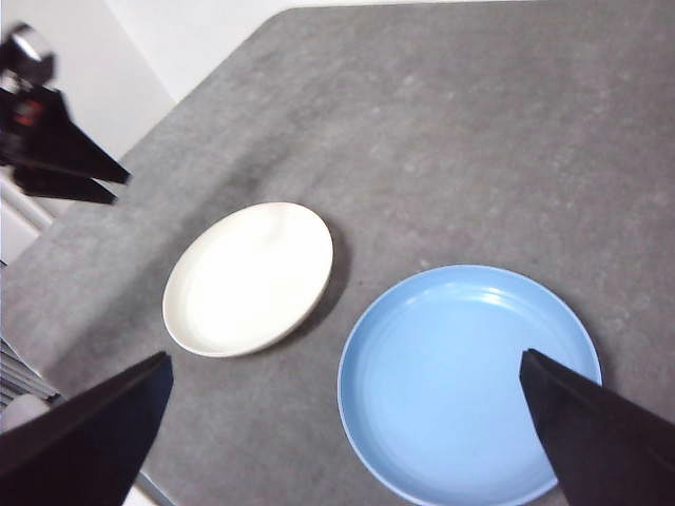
closer one (the point at <432, 99>, the point at <44, 72>) ... point at <44, 72>
true distance the point at <489, 118> to the point at <596, 298> (centimetres) ... 27
the point at <447, 134> distance from lens (centimetres) ... 58
